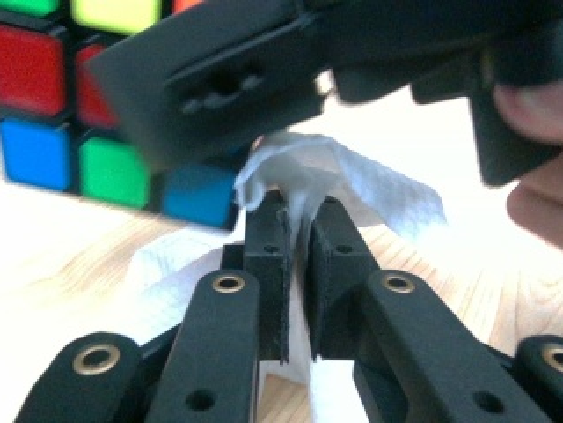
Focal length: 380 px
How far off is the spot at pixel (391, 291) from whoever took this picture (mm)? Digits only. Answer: 84
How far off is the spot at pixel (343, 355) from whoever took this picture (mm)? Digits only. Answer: 96
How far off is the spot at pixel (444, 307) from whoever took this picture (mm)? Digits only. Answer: 79
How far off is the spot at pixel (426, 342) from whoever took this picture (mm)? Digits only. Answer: 69
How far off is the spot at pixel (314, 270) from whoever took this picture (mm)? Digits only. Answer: 102
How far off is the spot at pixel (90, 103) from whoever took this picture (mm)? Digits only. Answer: 62
